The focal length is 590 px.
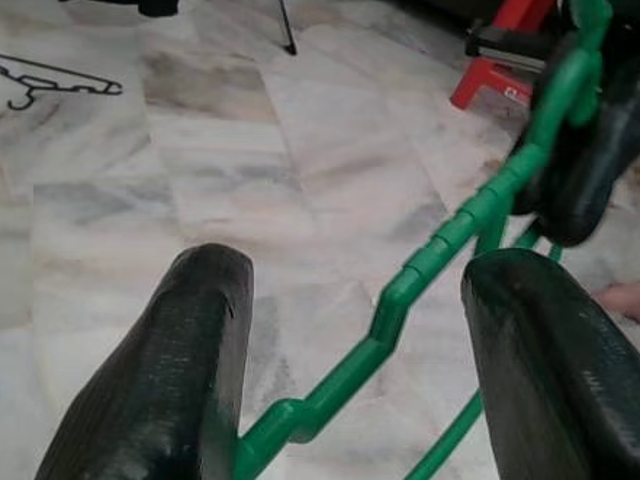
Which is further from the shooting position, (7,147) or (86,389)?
(7,147)

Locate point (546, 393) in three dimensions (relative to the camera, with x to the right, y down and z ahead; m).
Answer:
(0.026, 0.018, 0.068)

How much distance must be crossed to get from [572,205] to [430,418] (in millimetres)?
873

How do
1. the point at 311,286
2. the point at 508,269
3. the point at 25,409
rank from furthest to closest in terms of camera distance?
1. the point at 311,286
2. the point at 25,409
3. the point at 508,269

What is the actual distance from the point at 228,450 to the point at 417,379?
3.211 ft

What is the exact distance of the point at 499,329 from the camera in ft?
0.274

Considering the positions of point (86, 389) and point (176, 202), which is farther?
point (176, 202)

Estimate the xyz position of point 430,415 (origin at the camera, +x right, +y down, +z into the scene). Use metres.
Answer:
(0.183, 0.290, 0.974)

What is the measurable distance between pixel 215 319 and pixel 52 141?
51.61 inches

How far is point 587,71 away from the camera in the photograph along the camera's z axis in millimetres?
158

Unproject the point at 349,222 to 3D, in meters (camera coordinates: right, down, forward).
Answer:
(0.062, -0.037, 1.235)

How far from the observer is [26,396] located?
0.878 metres

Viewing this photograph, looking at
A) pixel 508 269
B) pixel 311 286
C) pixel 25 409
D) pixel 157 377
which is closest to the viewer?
pixel 157 377

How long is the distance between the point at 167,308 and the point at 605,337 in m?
0.053

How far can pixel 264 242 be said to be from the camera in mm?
1155

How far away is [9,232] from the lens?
106.2 centimetres

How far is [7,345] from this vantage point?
922 millimetres

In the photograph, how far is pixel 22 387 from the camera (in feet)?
2.907

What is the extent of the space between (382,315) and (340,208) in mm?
1155

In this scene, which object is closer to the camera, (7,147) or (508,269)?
(508,269)

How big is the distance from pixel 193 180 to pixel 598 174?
1132 mm

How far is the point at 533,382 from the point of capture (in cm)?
7.2

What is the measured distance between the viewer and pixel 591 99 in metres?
0.167
